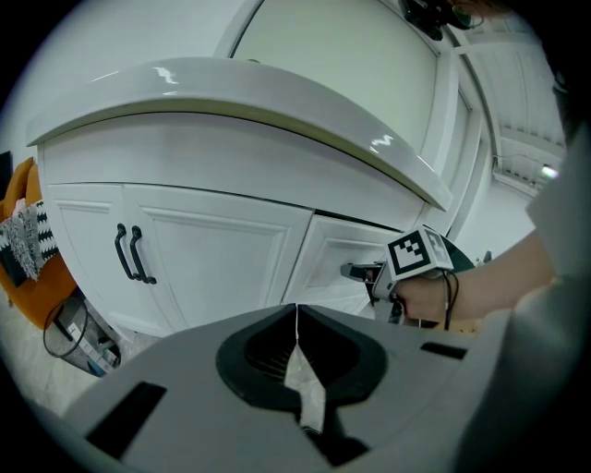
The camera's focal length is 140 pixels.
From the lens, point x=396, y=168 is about 16.8 cm away.
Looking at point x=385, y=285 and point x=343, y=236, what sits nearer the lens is point x=385, y=285.
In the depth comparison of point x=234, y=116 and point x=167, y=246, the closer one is point x=234, y=116.
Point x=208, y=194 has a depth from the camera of 16.2 cm.
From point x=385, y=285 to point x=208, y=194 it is 28.5 cm.
